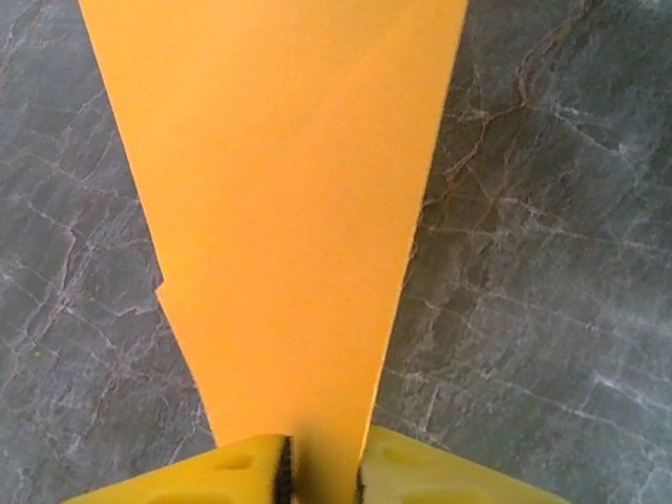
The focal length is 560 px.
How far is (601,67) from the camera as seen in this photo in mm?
127

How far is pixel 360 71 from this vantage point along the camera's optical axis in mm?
112

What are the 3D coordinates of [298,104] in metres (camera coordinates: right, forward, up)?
(-0.008, 0.122, 0.032)

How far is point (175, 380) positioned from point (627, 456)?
0.324 feet

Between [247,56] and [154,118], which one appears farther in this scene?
[154,118]

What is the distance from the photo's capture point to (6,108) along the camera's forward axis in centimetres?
18.5

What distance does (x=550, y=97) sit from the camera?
0.129m

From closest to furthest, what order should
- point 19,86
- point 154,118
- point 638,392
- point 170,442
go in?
point 638,392 → point 170,442 → point 154,118 → point 19,86

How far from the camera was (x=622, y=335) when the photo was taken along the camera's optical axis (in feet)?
0.365

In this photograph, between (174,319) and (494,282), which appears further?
(174,319)

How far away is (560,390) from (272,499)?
2.54 inches

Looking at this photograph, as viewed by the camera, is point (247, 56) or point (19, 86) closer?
point (247, 56)

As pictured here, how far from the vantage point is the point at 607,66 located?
12.7 cm

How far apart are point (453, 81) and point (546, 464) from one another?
8.8 centimetres

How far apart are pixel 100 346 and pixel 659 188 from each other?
0.453 feet

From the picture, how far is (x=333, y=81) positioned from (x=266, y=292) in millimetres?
46

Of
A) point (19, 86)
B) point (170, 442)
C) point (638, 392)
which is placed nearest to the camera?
point (638, 392)

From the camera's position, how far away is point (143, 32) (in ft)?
0.532

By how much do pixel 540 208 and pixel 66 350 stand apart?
0.126 meters

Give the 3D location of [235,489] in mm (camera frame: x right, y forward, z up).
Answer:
(-13, 71, -30)

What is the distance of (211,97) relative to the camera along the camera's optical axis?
0.464 ft

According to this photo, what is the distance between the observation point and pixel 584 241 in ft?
0.388

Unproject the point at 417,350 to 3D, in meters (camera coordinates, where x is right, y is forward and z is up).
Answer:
(0.018, 0.122, -0.021)
